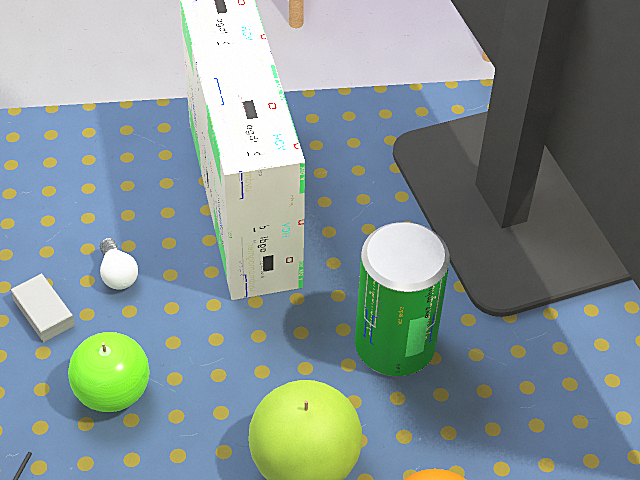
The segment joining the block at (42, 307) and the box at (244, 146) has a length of 22.5 cm.
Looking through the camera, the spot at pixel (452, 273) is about 107.8 cm away.
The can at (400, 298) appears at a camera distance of 92.5 cm.
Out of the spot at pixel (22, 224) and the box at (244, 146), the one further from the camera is the spot at pixel (22, 224).
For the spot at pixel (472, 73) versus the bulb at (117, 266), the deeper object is the spot at pixel (472, 73).
